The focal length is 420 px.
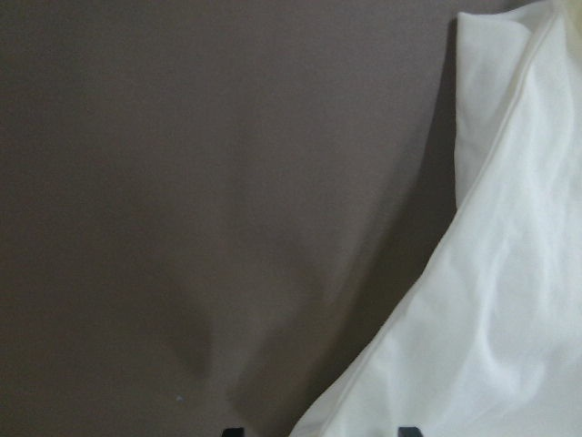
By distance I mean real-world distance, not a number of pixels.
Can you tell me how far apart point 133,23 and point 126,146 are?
0.163 feet

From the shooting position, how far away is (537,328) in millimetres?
192

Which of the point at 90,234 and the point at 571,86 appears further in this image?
the point at 571,86

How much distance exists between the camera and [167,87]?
17.4cm

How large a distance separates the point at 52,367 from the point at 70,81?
11.3 centimetres

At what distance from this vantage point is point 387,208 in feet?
0.632

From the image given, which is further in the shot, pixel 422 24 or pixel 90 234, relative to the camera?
pixel 422 24

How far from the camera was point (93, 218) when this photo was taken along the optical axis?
0.555 ft

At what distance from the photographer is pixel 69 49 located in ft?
0.546

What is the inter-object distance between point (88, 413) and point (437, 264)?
15.6 centimetres

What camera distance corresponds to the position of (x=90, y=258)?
16.9 centimetres

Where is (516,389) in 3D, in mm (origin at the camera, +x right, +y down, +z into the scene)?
(103, 77, 193)

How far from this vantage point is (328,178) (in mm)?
187

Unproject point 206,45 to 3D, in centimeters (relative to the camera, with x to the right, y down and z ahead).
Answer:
(-3.5, -7.4, 17.7)

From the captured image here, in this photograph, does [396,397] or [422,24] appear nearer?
[396,397]

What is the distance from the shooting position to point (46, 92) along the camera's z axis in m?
0.165

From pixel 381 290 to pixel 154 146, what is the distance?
11.7cm

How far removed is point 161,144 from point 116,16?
5.3 centimetres

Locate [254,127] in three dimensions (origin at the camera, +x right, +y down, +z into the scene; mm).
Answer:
(-16, -40, 181)

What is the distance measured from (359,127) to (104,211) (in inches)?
4.50

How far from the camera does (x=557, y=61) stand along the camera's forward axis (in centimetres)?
20.0
